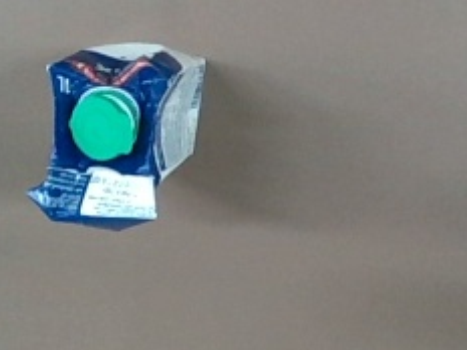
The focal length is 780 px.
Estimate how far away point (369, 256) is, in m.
0.585
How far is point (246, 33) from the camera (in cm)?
55.6
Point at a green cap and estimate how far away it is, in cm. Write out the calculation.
Pixel: (105, 129)
Endpoints: (104, 87), (104, 159)
Size in pixels = 159 − 87 = 72 px
Actual size ≈ 3.3 cm
Depth = focal length × actual size / size in pixels = 780 × 3.3 / 72 = 35.8 cm
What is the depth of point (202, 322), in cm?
59.2
